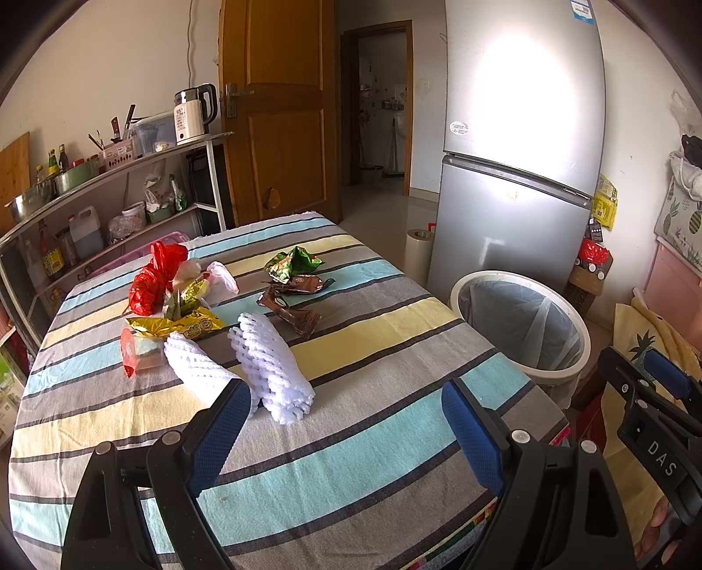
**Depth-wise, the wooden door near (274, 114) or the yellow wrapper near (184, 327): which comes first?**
yellow wrapper

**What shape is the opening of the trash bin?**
The opening of the trash bin is round.

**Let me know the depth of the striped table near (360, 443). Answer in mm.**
169

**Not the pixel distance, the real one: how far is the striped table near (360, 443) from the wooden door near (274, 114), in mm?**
1467

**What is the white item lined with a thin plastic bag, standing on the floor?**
It is a trash bin.

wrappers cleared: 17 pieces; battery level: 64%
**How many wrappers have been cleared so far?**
So far, 17 pieces have been cleared.

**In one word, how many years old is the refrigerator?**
Unknown

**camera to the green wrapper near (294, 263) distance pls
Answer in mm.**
318

